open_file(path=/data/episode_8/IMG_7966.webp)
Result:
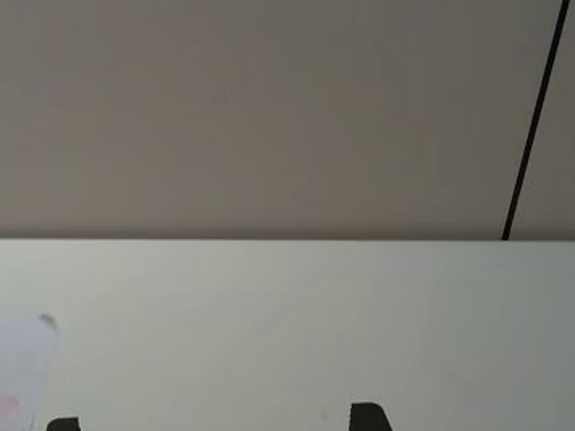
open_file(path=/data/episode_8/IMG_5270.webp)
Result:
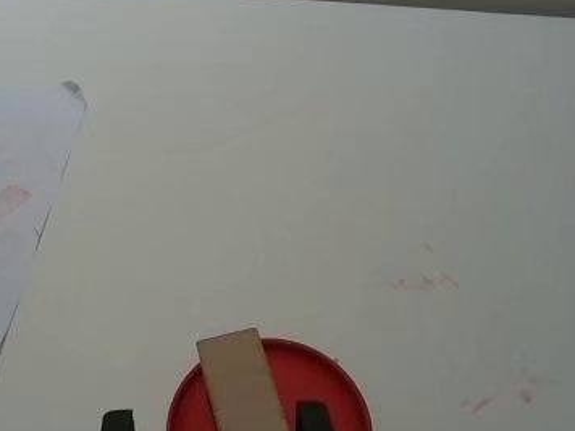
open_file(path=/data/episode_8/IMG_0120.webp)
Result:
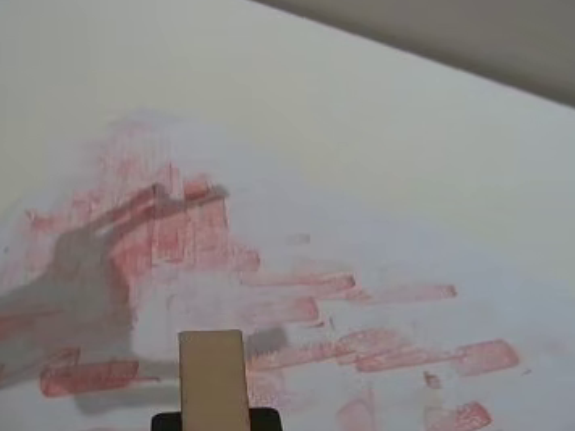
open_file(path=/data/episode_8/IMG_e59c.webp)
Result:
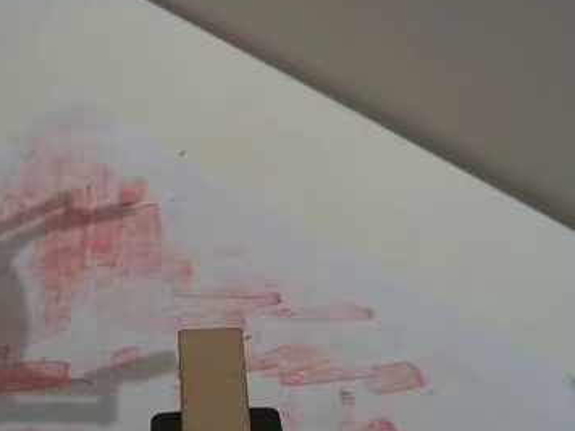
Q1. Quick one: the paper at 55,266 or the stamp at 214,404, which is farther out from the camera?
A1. the paper

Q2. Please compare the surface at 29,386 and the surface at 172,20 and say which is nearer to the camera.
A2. the surface at 29,386

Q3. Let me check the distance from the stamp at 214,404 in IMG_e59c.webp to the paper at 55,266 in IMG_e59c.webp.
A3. ~0.14 metres

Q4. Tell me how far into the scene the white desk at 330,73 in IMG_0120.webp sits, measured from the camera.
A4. ~0.33 metres

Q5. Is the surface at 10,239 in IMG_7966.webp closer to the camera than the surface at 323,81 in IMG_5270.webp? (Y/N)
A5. N

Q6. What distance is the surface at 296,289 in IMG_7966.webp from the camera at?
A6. ~0.41 metres

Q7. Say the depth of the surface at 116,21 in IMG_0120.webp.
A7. ~0.40 metres

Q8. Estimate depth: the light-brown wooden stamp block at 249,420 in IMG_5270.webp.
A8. ~0.17 metres

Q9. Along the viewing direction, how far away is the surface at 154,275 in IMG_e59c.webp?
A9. ~0.27 metres

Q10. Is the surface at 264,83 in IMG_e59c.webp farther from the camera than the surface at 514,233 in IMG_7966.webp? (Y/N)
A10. N

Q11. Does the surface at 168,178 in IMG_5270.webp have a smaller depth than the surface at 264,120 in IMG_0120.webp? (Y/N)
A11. Y

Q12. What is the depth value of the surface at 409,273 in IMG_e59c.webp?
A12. ~0.27 metres

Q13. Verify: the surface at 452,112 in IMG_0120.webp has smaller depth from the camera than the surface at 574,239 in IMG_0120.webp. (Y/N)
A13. N

